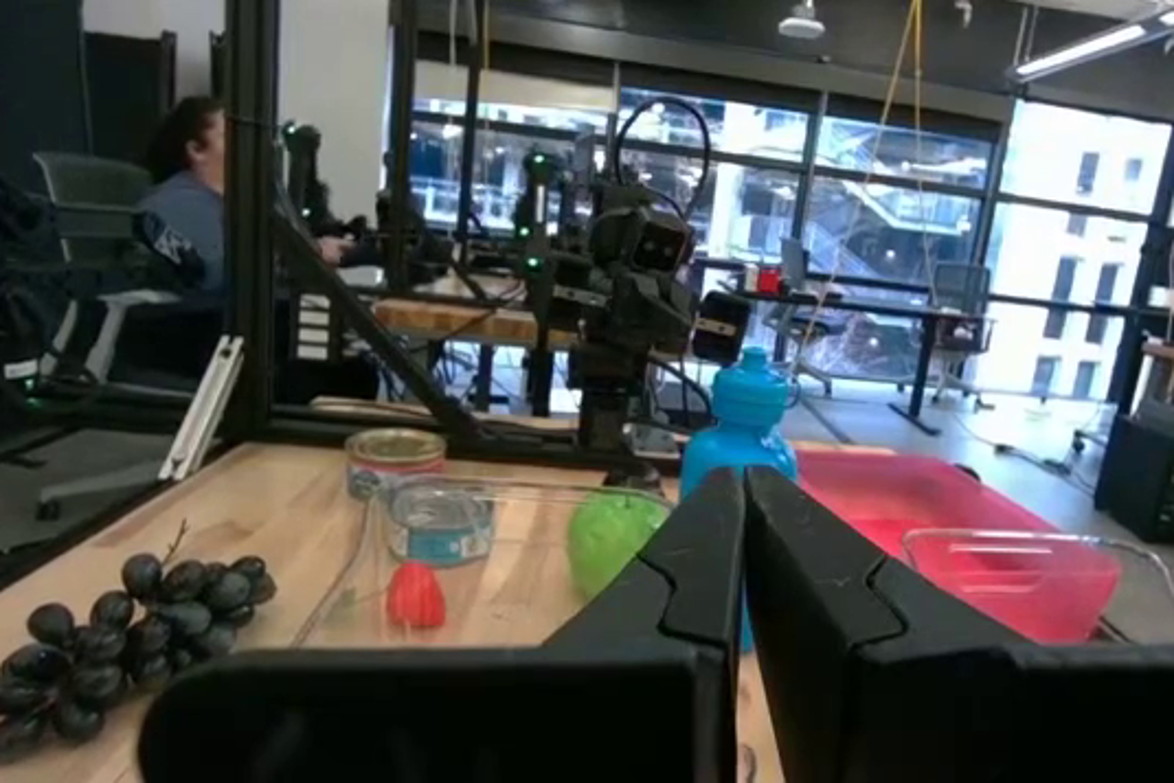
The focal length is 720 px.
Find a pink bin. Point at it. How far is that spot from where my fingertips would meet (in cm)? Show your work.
Where the fingertips would meet: pixel (757, 504), depth ≈ 10.9 cm
Pink bin: pixel (1039, 584), depth ≈ 46.9 cm
Forward = object depth − fingertip depth = 46.9 − 10.9 = 36.0 cm
Right of the fingertips ≈ 22.1 cm
Down from the fingertips ≈ 11.5 cm
Straight-line distance = √(forward² + right² + down²) = √(36.0² + 22.1² + 11.5²) = 43.8 cm
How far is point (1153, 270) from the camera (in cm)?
450.6
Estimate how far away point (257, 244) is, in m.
0.676
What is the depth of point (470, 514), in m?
0.534
